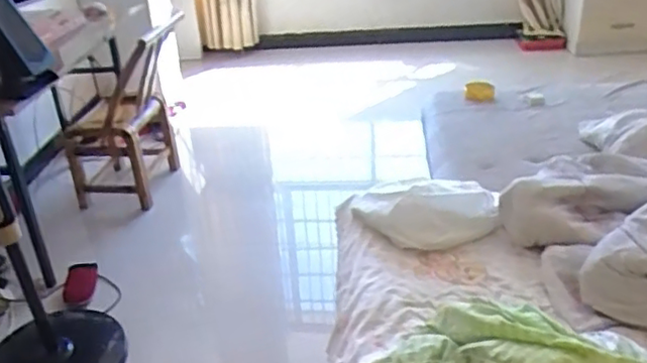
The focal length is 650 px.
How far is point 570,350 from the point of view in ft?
3.136

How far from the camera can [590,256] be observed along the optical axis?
1229 mm

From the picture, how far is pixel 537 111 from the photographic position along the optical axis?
7.356 feet

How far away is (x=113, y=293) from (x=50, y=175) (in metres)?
0.860

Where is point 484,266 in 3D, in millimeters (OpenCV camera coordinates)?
(319, 170, 1335)

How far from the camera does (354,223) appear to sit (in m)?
1.484

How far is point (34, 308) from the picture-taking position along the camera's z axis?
1966mm

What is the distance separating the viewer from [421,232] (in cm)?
140.0

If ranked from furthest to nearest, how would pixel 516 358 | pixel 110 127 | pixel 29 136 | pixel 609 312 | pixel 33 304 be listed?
pixel 29 136
pixel 110 127
pixel 33 304
pixel 609 312
pixel 516 358

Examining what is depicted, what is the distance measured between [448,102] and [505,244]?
3.152ft

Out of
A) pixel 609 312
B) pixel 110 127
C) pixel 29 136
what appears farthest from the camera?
pixel 29 136

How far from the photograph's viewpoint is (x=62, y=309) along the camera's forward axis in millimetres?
2007

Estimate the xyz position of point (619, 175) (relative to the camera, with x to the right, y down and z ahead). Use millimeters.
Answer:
(630, -12, 1463)

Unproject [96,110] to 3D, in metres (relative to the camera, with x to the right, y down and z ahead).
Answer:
(-0.922, -0.289, 2.593)

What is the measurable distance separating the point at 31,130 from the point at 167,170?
592 millimetres

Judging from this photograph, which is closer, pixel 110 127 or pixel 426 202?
pixel 426 202

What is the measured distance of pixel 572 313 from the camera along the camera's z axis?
1.221 metres

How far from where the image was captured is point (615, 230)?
4.171 feet

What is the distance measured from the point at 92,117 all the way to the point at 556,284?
6.441 feet

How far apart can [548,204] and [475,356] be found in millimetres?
517

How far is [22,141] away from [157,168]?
0.603 m

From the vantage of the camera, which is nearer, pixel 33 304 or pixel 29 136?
pixel 33 304
